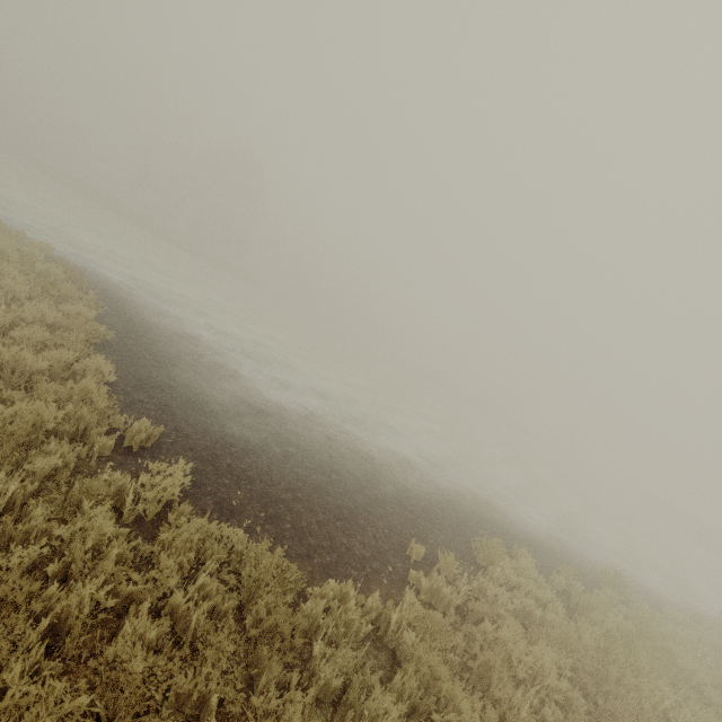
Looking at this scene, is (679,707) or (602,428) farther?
(602,428)

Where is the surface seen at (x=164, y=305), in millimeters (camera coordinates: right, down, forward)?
(-8014, -2273, 14695)

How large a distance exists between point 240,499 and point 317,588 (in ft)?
6.21

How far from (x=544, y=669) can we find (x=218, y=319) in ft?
56.6

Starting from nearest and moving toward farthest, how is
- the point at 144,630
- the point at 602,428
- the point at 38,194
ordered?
1. the point at 144,630
2. the point at 38,194
3. the point at 602,428

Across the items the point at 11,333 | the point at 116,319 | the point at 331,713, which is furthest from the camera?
the point at 116,319

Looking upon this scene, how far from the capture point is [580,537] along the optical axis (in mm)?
14836

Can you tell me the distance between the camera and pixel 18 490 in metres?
3.52

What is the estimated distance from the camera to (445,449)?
1741 cm

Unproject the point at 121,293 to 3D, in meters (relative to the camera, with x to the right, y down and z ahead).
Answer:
(-8.56, -2.40, 12.89)

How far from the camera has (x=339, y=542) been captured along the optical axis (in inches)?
236

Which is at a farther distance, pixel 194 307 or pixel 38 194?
pixel 38 194

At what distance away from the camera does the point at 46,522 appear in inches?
135

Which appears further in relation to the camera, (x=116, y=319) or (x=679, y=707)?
(x=116, y=319)

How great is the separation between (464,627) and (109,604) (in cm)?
489

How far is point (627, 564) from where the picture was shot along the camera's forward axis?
48.2ft

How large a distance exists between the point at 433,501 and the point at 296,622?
701 centimetres

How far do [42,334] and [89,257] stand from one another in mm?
12066
